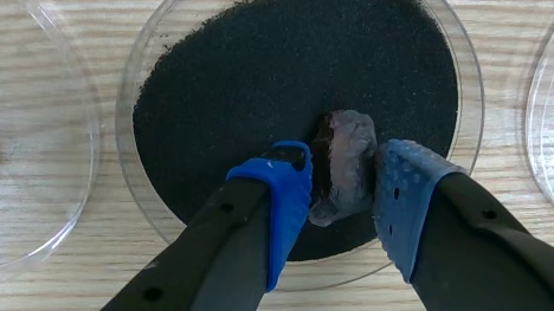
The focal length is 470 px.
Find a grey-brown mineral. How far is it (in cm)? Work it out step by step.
Pixel: (345, 166)
Endpoints: (314, 168), (374, 170)
Apparent size = √((374 − 314)² + (170 − 168)²) = 60 px
Physical size ≈ 1.9 cm
Depth = focal length × physical size / apparent size = 470 × 1.9 / 60 = 14.9 cm
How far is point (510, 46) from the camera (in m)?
0.121
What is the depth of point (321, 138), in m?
0.131
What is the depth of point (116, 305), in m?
0.079
